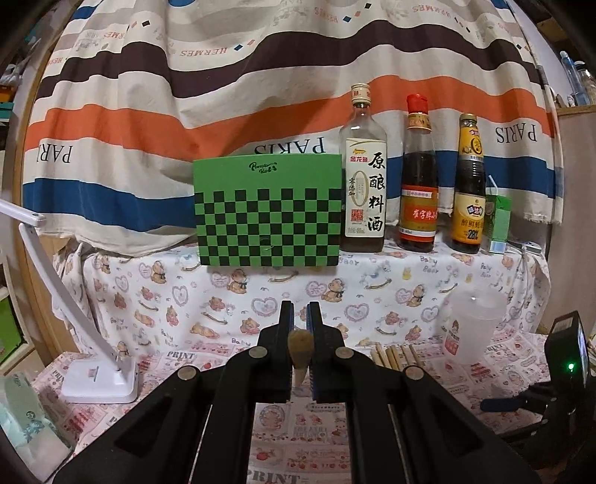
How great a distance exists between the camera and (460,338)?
24.8cm

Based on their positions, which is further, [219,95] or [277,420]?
[219,95]

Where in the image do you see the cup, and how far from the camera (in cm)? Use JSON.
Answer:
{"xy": [471, 328], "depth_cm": 23.0}

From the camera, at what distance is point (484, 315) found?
0.215 metres

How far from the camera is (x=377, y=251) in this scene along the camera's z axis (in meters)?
0.325

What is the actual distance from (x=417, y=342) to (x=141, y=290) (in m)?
0.465

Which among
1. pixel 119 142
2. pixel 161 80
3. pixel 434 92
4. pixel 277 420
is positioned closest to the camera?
pixel 277 420

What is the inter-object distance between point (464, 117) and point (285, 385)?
1.461 feet

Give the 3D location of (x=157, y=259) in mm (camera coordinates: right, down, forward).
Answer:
(-210, 17, 299)

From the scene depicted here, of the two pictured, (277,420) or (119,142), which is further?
(119,142)

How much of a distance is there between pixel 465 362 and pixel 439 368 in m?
0.047

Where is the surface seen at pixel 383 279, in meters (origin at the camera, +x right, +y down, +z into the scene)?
(0.121, 0.042, 0.302)

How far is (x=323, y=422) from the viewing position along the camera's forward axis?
194 mm

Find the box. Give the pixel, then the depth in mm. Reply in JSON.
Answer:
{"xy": [268, 212], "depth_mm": 255}

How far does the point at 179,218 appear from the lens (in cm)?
33.0

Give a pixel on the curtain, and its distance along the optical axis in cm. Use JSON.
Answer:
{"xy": [224, 93], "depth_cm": 26.6}

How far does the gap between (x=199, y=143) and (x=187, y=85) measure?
121 millimetres

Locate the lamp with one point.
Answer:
(101, 380)

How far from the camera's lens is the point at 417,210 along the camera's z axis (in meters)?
0.307

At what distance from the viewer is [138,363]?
0.276m

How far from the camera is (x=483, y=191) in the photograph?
27.8cm
